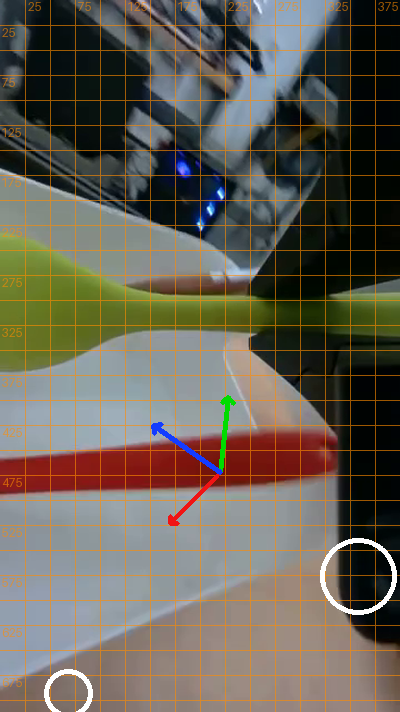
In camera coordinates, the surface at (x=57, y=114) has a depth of 1440 millimetres.
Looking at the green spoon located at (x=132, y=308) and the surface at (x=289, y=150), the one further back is the surface at (x=289, y=150).
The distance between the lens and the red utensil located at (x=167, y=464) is 111 millimetres.
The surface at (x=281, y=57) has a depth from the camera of 2030 millimetres.
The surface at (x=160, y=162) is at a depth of 1775 millimetres.
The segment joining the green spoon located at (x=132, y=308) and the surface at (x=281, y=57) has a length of 2611 millimetres.
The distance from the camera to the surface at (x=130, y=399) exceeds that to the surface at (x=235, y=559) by 42 millimetres.
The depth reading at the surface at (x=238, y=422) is 155 millimetres.
